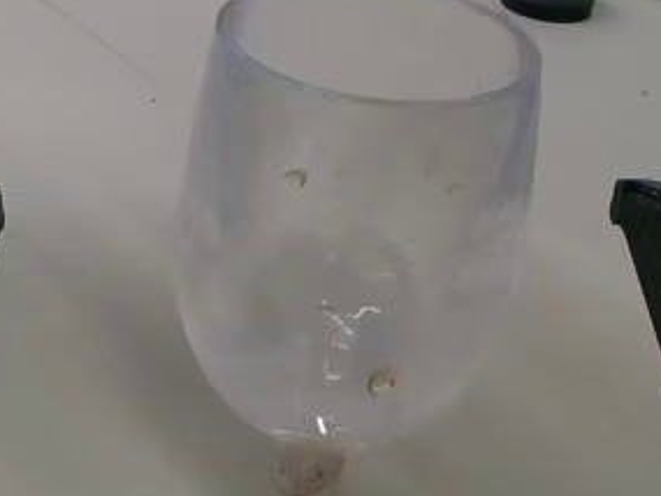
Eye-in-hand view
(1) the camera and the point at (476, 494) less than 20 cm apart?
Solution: No.
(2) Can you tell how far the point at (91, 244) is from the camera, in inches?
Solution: Around 15.2 in.
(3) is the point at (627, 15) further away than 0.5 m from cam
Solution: Yes.
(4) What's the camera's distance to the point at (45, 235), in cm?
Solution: Around 38.6 cm.
